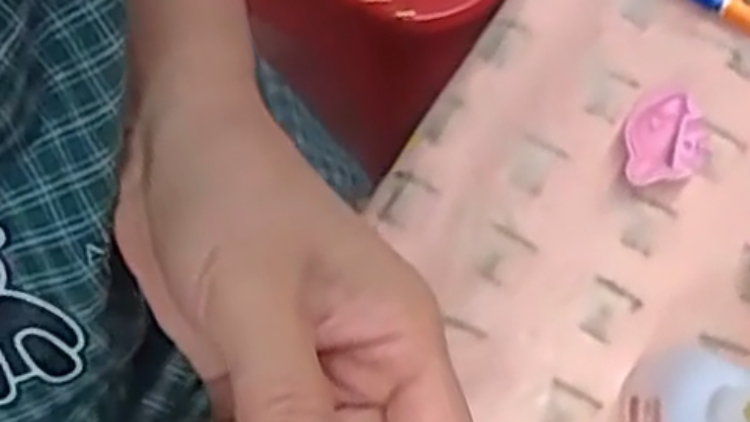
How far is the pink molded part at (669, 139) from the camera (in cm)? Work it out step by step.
Endpoints: (663, 93), (663, 182)
Physical size ~ 3.1 cm
Size in pixels = 182 - 93 = 89 px
Focal length ~ 1070 px
Distance = focal length * physical size / size in pixels = 1070 * 3.1 / 89 = 37.3 cm
